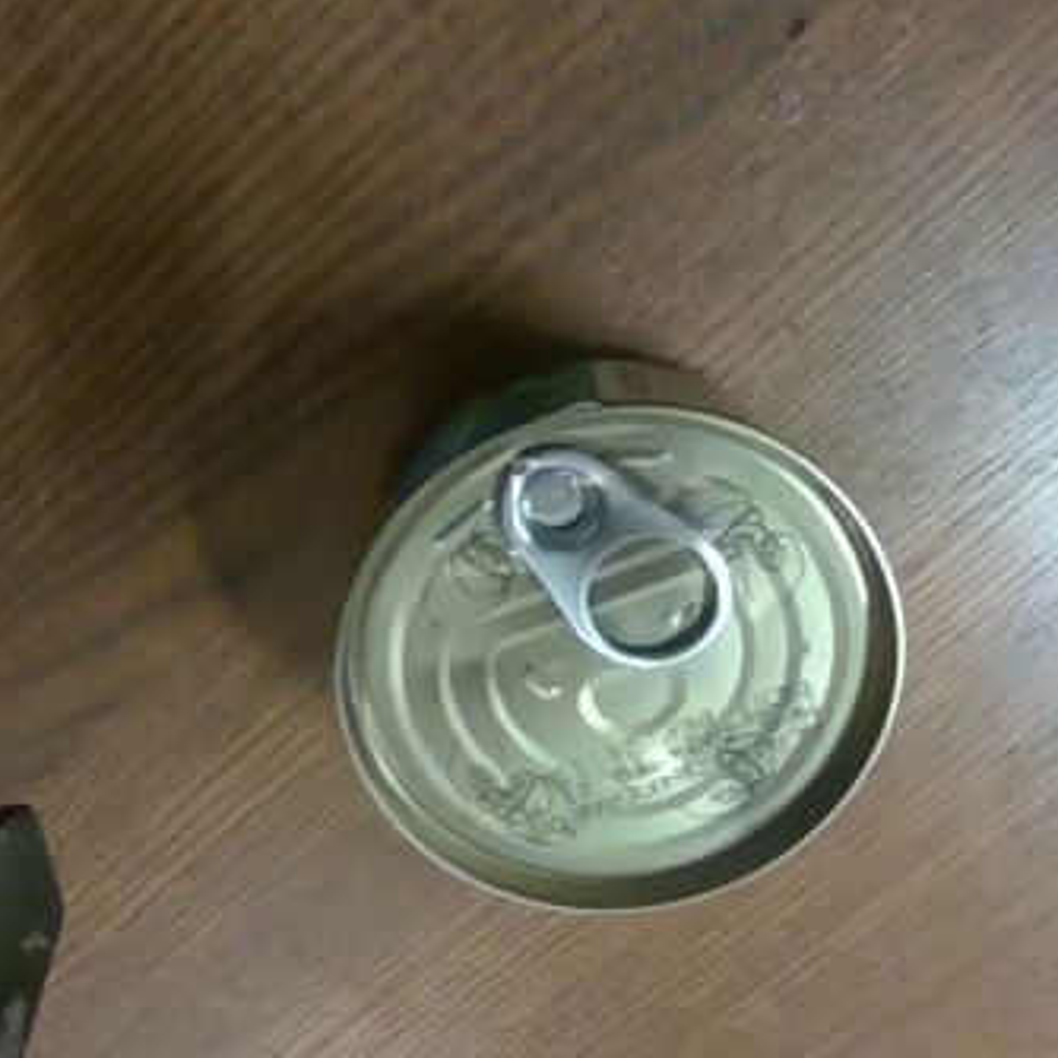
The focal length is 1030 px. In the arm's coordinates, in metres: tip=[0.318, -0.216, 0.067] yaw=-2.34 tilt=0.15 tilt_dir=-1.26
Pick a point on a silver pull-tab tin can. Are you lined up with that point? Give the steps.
Silver pull-tab tin can: at (619, 663)
Where the gripper would land: (569, 646)
Gap right in the picture: about 0.006 m
Gap up in the picture: about -0.002 m
Picture right, in the arm's axes = (cos(yaw), sin(yaw)) = (cos(-2.34), sin(-2.34)) = (-0.696, -0.718)
Picture up, in the arm's axes = (-sin(yaw), cos(yaw)) = (0.718, -0.696)
Move = gap right * picture right + gap up * picture up = 0.006 * (-0.696, -0.718) + (-0.002) * (0.718, -0.696) = (-0.006, -0.003) m
Target = tip + move = (0.318, -0.216) + (-0.006, -0.003) = (0.312, -0.219) m
Distance to move = sqrt((-0.006)^2 + (-0.003)^2) = 0.007 m
Lined up (within 0.02 m)? 0.007 < 0.02, so yes
